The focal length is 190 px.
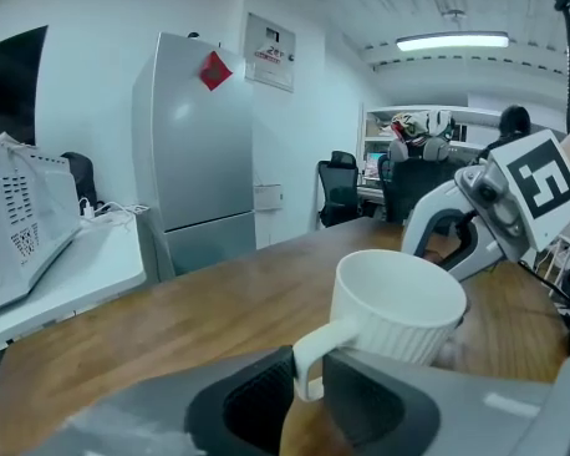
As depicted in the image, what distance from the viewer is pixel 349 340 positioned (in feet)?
0.307

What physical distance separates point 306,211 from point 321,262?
1528mm

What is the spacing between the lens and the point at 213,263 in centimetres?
96.8

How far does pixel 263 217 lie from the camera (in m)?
1.524

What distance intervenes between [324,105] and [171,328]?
2.136m

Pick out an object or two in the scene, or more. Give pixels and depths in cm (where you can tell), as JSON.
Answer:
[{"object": "mug", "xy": [398, 307]}, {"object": "grey fridge", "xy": [200, 146], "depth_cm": 80.5}]

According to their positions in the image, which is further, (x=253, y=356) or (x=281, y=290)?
(x=281, y=290)

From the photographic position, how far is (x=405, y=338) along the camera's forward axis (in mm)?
86

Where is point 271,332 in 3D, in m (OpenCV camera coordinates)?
(-0.016, 0.115, 0.190)

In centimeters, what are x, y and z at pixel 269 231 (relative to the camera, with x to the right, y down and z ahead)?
(-13.1, 2.6, 158.6)

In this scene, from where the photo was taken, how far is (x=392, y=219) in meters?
1.088

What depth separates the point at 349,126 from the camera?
2125 mm

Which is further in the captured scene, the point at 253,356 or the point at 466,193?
the point at 466,193

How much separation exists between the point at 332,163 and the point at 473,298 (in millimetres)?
1806

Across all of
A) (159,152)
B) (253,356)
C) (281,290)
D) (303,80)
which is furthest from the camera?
(303,80)

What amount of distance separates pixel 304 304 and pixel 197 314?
0.463 feet

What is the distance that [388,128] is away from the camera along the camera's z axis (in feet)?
7.605

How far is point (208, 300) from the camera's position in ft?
0.805
